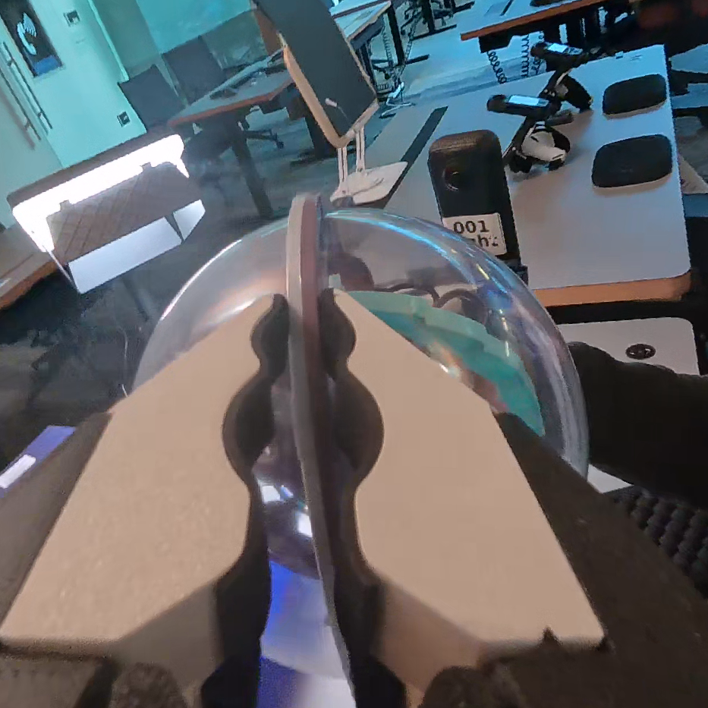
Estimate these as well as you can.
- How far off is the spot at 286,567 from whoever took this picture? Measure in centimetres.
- Its depth is about 15.1 cm.
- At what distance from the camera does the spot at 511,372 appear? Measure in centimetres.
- The camera is 16.4 cm from the spot at 511,372.
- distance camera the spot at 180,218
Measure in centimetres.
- I'd say 90.1 cm.
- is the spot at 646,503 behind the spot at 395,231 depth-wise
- yes
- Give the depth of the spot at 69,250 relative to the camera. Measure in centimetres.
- 63.6 cm, roughly.
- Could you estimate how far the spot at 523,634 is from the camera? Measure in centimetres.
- 6.7 cm.
